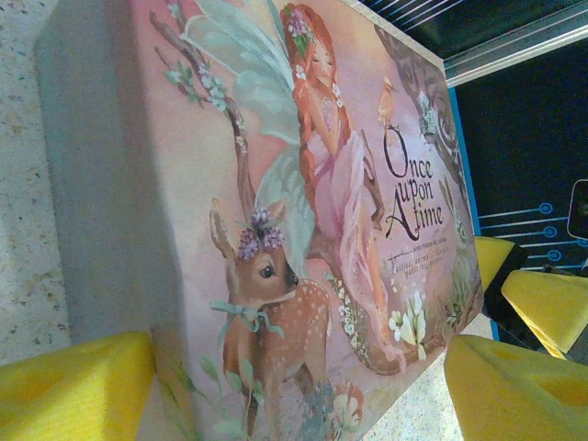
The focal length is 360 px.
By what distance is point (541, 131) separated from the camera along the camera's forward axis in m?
0.544

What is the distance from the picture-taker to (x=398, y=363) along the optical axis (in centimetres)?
15.4

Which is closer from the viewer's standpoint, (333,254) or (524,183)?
(333,254)

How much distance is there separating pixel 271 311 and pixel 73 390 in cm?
5.1

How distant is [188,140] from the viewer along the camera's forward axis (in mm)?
90

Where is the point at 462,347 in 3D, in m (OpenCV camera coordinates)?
(0.040, 0.030, 0.084)

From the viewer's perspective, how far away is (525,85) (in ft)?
1.811

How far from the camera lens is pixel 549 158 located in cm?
53.9

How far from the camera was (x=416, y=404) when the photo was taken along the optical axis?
0.338 m

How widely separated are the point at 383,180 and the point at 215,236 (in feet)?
0.336

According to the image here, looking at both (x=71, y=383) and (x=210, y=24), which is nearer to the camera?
(x=71, y=383)

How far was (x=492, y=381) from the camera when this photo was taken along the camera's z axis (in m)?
0.072

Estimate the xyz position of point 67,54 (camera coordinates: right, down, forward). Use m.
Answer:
(-0.075, -0.055, 0.117)

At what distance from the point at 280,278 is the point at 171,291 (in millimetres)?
33

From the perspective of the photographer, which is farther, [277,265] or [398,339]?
[398,339]

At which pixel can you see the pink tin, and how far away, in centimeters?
[185, 138], 8.9 centimeters

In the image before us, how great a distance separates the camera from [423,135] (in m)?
0.214

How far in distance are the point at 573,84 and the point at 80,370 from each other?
0.671 m
